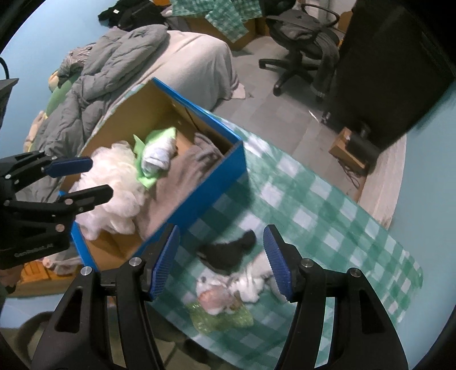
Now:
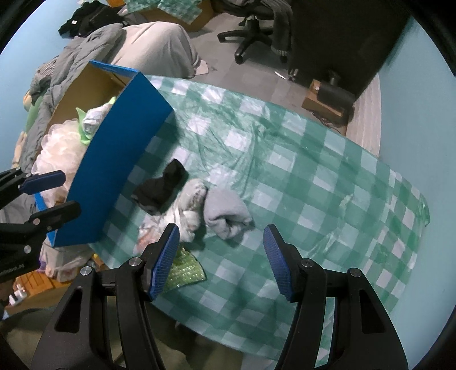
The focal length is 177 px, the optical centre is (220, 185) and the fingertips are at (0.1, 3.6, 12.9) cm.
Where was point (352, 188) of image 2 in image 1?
[374, 264]
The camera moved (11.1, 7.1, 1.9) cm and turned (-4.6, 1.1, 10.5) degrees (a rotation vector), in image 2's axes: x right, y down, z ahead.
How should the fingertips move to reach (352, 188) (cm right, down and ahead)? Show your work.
Same point in image 1: (374, 264)
Lens distortion: too large to triangulate
Estimated depth ≈ 19.8 cm
Right of the camera ≈ 18.6 cm
Down from the camera ≈ 0.5 cm
From the fingertips = (right, down, depth) - fingertips = (18.6, 0.5, 19.8) - (0.1, 3.6, 12.9) = (18.5, -3.1, 6.9) cm
Would closing now pinch that exact spot? no
